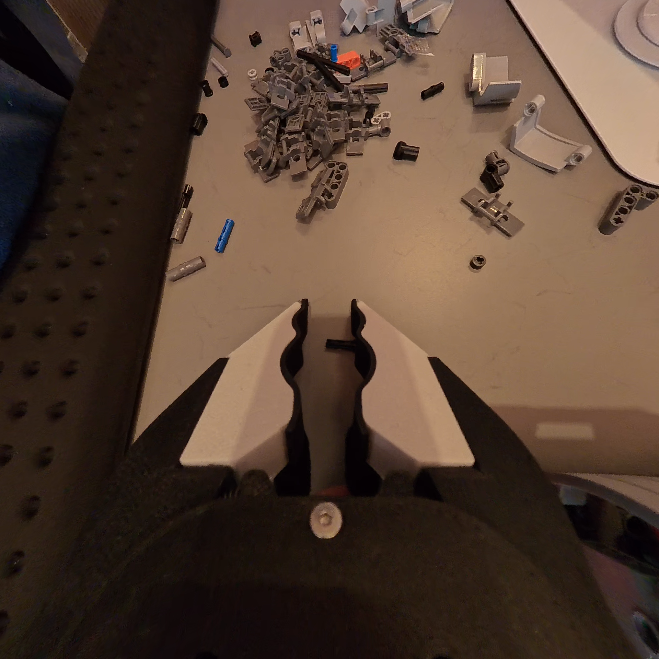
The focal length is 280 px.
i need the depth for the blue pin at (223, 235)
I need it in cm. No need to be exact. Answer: Roughly 18 centimeters
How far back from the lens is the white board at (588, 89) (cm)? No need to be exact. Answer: Roughly 18 centimeters
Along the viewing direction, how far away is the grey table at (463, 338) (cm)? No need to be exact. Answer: Roughly 15 centimeters
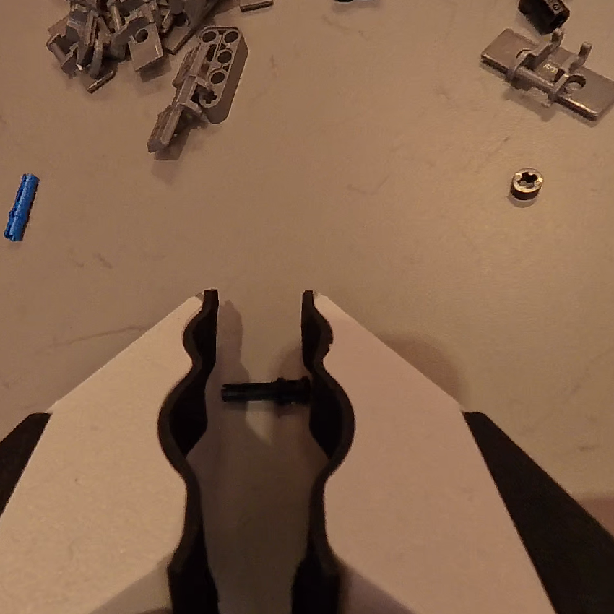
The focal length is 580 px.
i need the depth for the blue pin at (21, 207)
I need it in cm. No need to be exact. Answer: Roughly 19 centimeters
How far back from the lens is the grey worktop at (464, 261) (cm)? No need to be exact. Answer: Roughly 16 centimeters
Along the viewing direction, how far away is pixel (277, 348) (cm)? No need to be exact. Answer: Roughly 16 centimeters
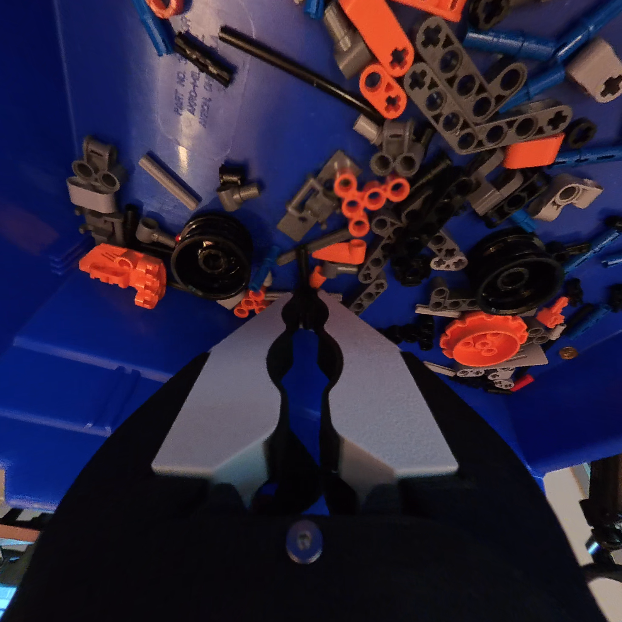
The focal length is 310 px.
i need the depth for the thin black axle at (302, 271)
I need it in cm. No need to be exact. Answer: Roughly 14 centimeters
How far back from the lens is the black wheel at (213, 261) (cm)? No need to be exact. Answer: Roughly 13 centimeters
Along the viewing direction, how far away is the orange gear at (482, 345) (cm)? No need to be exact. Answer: Roughly 16 centimeters
